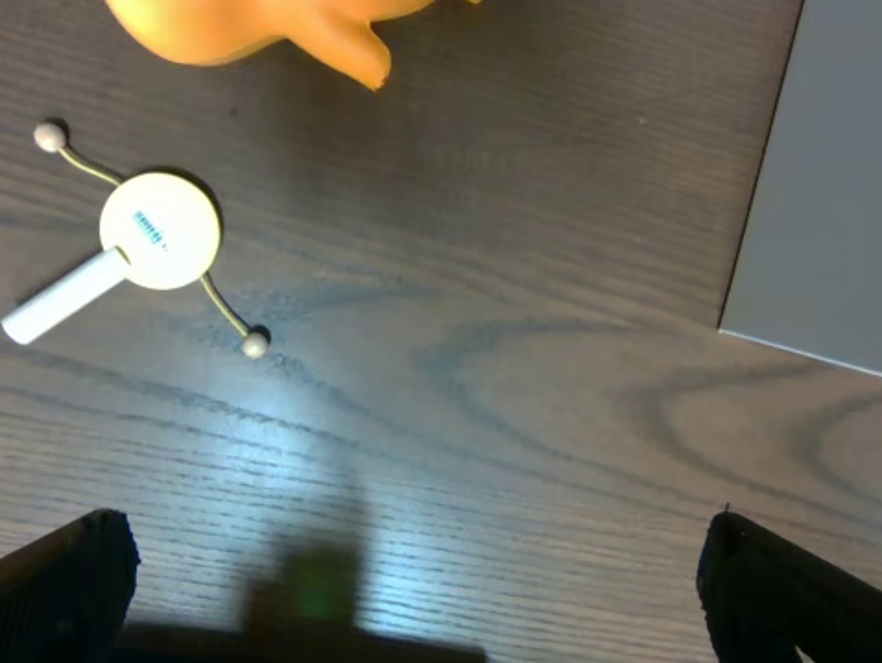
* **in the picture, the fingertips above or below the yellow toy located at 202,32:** Below.
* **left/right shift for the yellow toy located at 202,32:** Left: 7.2 centimeters.
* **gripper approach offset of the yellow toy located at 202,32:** 16.4 centimeters.
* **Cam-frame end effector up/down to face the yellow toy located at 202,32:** Up.
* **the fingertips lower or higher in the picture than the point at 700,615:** Higher.
